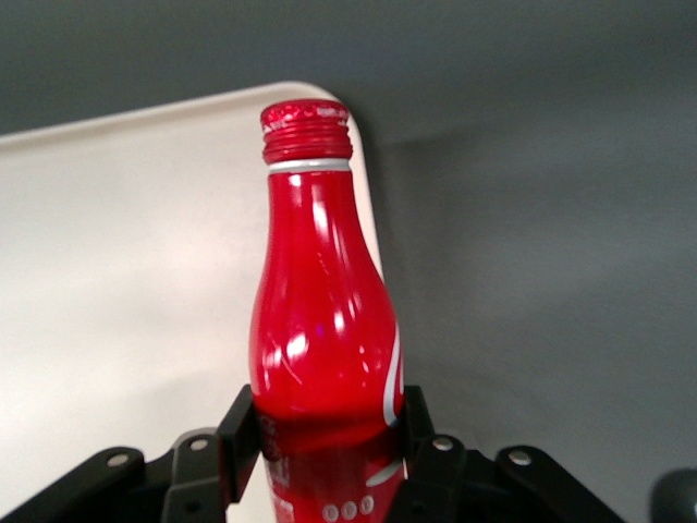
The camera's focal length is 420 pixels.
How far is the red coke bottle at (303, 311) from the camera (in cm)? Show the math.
Real size ≈ 4.3 cm
Edges: (252, 313), (393, 309)
Apparent size = √((393 - 252)² + (313 - 309)²) = 141 px
Depth = focal length · real size / apparent size = 420 · 4.3 / 141 = 12.8 cm
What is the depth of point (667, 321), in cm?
22.1
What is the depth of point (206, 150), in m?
0.215
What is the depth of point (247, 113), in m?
0.211
